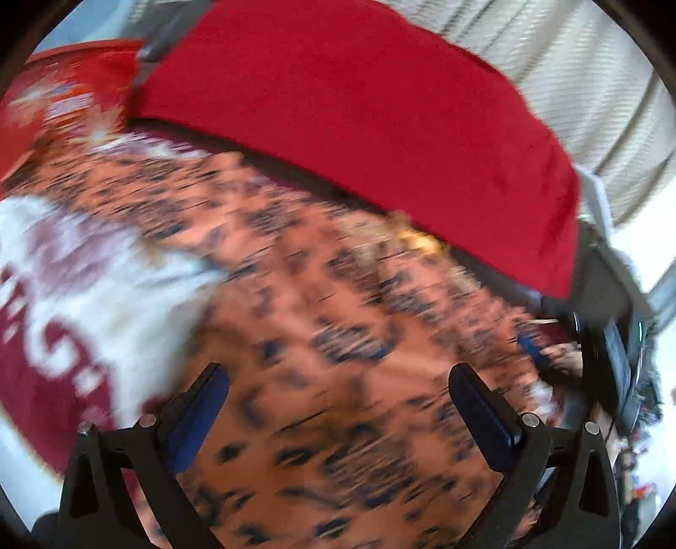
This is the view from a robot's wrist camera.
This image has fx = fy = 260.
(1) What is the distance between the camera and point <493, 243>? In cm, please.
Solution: Its depth is about 51.0 cm.
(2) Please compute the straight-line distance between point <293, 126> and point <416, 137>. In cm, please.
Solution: It comes to 23.9 cm.
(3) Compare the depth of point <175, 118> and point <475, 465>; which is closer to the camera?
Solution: Point <475, 465> is nearer.
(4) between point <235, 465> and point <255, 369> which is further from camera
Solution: Looks like point <255, 369>.
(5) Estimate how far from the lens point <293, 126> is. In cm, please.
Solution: Point <293, 126> sits about 41.2 cm away.
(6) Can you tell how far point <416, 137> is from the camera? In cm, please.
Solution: That's 43.7 cm.
